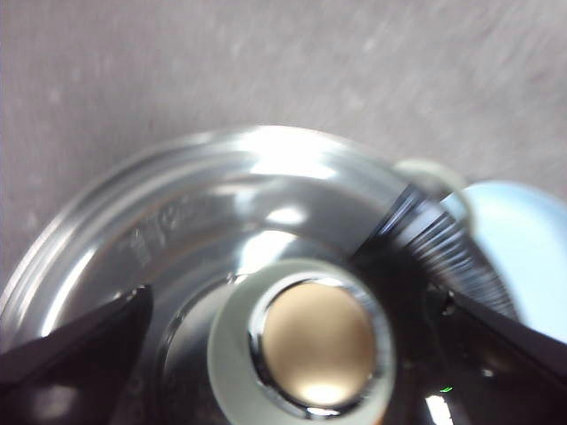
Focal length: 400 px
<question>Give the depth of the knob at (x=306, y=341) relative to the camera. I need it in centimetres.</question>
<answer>13.4</answer>
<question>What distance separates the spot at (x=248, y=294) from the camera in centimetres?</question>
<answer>15.1</answer>
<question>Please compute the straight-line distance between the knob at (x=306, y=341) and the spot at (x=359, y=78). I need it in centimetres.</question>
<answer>37.4</answer>
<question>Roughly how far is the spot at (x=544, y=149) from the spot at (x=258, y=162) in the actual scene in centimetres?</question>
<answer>37.1</answer>
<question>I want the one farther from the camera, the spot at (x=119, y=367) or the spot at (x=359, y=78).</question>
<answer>spot at (x=359, y=78)</answer>
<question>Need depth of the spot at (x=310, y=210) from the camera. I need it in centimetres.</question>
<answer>23.7</answer>
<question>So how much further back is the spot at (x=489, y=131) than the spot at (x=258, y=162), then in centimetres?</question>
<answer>21.5</answer>
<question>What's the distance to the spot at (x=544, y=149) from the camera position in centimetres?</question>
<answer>44.1</answer>
